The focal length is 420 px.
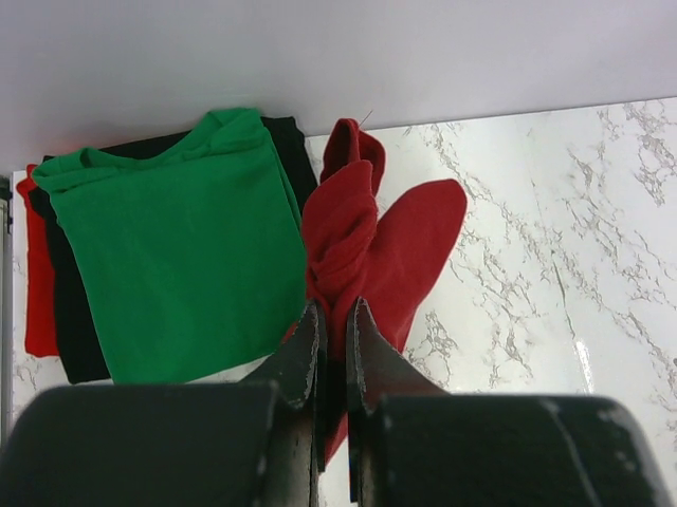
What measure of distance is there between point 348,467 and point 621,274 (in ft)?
1.700

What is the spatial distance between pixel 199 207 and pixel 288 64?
0.480ft

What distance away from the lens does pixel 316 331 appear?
10.9 cm

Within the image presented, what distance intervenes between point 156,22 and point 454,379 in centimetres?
41.1

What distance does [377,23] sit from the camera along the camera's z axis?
316 millimetres

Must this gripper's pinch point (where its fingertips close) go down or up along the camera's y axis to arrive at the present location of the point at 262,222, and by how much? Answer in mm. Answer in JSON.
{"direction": "up", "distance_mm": 49}

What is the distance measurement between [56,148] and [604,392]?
63.4 centimetres

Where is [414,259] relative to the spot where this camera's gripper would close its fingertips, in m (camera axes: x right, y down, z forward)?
(0.030, -0.017, 0.018)

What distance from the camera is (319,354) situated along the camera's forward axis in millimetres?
95

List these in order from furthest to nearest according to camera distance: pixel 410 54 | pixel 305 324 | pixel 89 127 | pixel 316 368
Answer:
1. pixel 89 127
2. pixel 410 54
3. pixel 305 324
4. pixel 316 368

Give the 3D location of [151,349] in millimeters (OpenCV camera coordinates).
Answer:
(-165, 80, 354)

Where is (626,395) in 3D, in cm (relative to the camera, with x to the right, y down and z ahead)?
(30.5, 15.2, 44.3)

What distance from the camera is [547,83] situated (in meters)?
0.448

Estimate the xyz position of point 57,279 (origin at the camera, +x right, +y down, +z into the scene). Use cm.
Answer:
(-25.6, 2.1, 36.6)

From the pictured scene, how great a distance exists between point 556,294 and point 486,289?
82 millimetres

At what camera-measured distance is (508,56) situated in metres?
0.387

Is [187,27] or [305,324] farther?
[187,27]

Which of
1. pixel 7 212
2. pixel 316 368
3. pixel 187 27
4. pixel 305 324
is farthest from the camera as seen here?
pixel 7 212

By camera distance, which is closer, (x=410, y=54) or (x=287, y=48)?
(x=287, y=48)

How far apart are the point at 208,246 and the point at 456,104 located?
0.310 m

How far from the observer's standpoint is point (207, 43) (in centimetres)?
30.9

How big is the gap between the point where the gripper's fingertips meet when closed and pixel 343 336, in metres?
0.039

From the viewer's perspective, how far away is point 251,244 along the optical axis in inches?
14.93

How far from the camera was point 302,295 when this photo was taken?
1.256 ft

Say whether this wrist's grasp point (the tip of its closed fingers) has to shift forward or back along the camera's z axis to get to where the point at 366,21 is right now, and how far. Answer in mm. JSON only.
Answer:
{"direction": "forward", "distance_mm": 163}

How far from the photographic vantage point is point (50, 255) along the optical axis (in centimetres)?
37.0
